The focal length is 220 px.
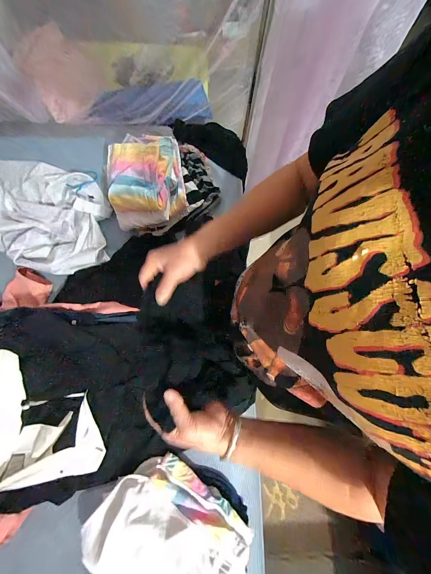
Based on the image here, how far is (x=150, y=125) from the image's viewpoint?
865 millimetres

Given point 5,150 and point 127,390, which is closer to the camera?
point 127,390

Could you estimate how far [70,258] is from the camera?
65.2 centimetres

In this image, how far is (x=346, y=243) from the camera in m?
0.157

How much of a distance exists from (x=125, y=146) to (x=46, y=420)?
0.778 metres

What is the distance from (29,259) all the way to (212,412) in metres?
0.704

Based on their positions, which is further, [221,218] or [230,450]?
[221,218]

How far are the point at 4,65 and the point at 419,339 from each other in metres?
1.215

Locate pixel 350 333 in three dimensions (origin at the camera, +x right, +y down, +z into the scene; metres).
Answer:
(0.092, 0.031, 0.150)

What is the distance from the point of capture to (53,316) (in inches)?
23.66

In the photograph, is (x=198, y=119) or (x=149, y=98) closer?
(x=149, y=98)

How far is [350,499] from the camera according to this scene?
0.826 ft

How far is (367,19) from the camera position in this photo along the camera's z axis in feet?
1.066

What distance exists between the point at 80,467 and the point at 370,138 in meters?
0.796

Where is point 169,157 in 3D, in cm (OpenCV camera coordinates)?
(-13.5, -38.1, 64.8)

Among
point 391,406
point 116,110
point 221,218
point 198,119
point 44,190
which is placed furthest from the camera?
point 198,119

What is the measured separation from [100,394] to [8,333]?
0.927 feet

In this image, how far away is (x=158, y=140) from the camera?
0.652 metres

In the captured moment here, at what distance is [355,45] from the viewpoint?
0.354 m

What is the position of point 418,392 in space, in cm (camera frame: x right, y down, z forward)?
(11.2, 5.8, 12.2)

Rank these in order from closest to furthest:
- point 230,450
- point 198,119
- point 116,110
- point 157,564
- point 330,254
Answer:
point 330,254
point 230,450
point 157,564
point 116,110
point 198,119

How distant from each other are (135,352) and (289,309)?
0.507m

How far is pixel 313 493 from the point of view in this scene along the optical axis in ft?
0.865
